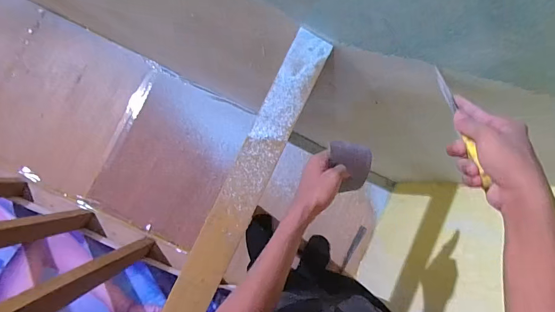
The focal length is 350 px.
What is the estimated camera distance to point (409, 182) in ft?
4.496

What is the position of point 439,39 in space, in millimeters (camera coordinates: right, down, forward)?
(201, -145, 434)

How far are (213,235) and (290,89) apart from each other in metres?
0.259

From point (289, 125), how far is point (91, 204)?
46.04 inches

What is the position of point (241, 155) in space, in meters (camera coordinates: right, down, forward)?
(-0.056, 0.000, 0.541)

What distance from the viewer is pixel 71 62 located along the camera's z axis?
4.827 feet

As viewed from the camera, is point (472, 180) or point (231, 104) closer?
point (472, 180)

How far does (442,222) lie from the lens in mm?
1007

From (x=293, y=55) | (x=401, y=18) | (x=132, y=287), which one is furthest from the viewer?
(x=132, y=287)

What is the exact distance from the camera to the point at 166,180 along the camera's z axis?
145.4cm

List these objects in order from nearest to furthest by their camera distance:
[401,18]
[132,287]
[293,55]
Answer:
[401,18] < [293,55] < [132,287]

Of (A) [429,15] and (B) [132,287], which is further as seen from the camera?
(B) [132,287]

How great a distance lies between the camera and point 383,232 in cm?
139.9

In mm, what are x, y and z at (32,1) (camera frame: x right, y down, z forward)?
(-979, -619, 1396)

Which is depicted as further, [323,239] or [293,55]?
[323,239]

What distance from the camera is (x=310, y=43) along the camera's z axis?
57.2 cm

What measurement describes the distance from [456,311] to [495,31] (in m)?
0.690

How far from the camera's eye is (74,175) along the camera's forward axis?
142.7cm

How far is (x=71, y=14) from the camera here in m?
1.431

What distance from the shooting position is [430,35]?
1.427ft

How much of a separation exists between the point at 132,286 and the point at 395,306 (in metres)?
0.948

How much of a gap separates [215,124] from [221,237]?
3.128 ft

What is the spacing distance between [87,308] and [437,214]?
125.2cm
